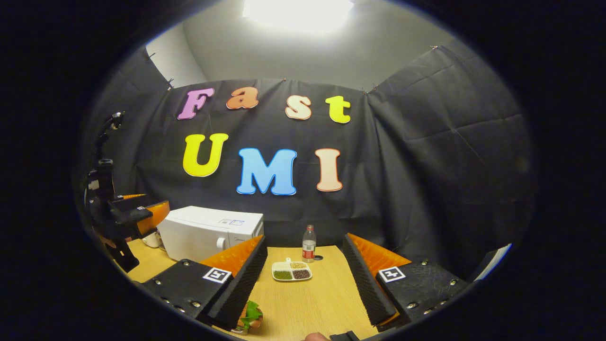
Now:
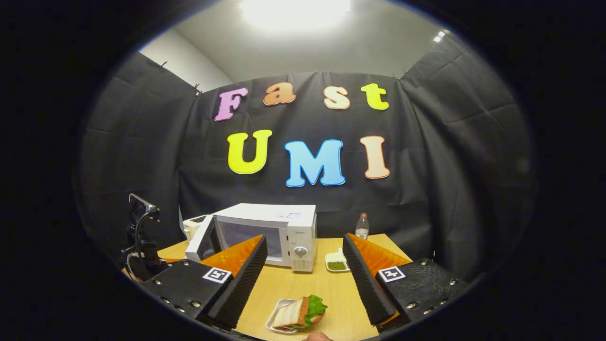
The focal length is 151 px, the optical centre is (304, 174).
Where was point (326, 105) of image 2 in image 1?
[287, 114]
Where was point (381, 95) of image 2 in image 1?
[345, 108]
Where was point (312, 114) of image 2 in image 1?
[271, 122]
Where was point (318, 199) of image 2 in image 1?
[267, 208]
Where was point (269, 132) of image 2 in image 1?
[225, 137]
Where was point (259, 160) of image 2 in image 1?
[212, 164]
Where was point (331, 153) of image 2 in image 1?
[284, 163]
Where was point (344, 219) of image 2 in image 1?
[292, 230]
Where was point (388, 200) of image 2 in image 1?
[339, 212]
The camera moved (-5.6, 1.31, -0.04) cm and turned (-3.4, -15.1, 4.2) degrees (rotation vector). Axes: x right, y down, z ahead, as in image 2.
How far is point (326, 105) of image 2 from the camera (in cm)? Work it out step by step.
Match in image 1: (287, 114)
Lens distortion: too large to triangulate
Depth ≈ 93.9 cm
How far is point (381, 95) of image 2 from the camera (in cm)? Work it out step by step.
Match in image 1: (345, 108)
Lens distortion: too large to triangulate
Depth ≈ 90.3 cm
